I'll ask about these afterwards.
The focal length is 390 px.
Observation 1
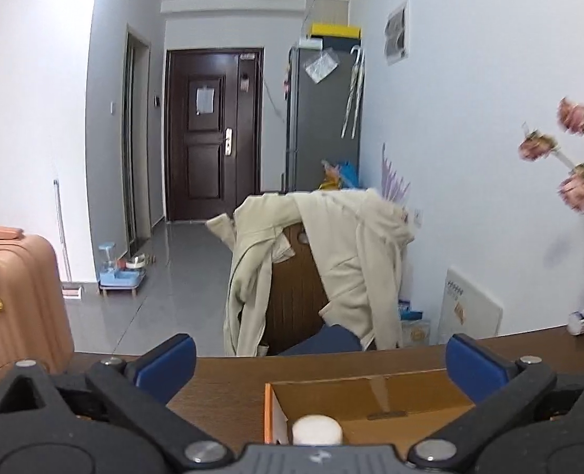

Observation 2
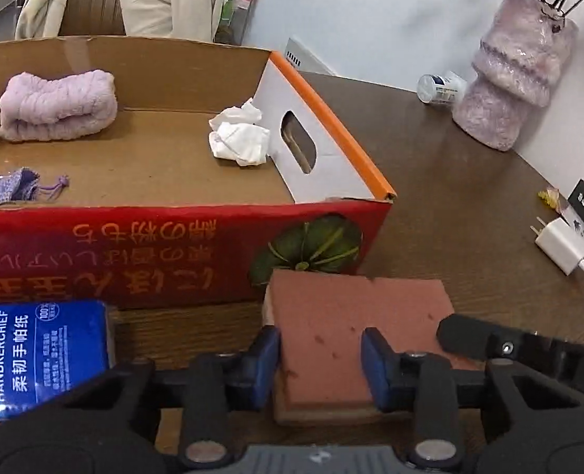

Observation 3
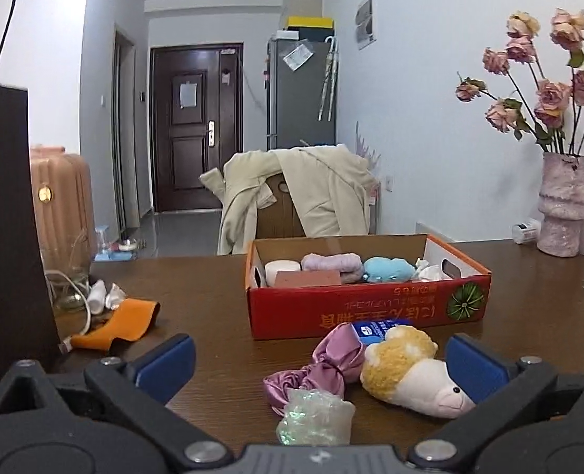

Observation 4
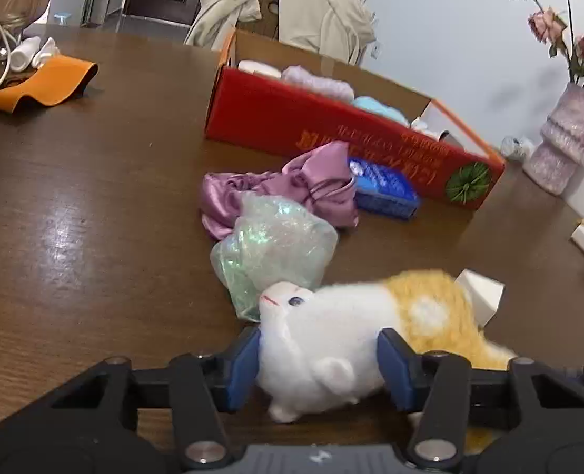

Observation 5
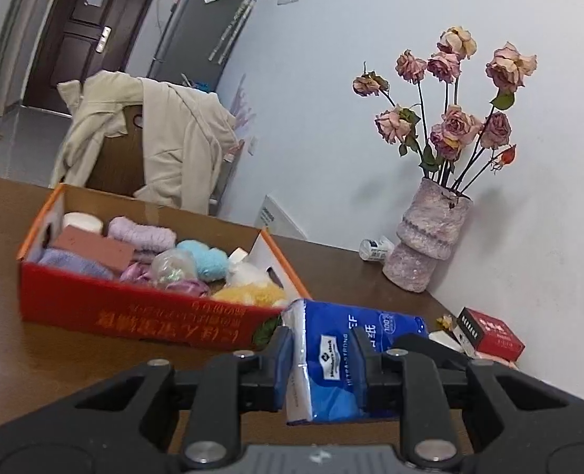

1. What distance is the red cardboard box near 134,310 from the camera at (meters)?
0.36 meters
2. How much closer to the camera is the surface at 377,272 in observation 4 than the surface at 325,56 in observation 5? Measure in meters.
1.28 meters
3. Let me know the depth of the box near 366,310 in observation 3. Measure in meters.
0.48 meters
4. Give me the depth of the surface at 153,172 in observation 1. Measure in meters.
4.21 meters
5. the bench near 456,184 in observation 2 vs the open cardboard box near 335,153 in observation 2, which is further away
the bench
